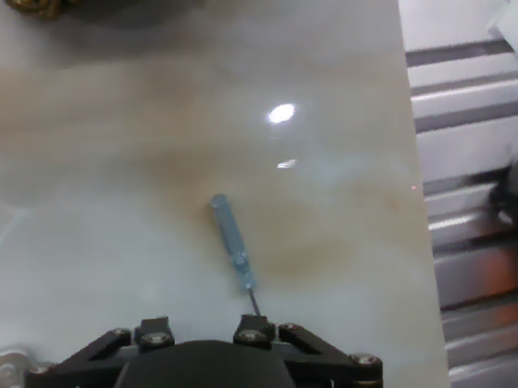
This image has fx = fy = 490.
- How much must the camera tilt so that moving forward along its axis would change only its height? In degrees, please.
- 17 degrees
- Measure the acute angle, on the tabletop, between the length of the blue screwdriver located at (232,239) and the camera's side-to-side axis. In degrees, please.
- 71 degrees
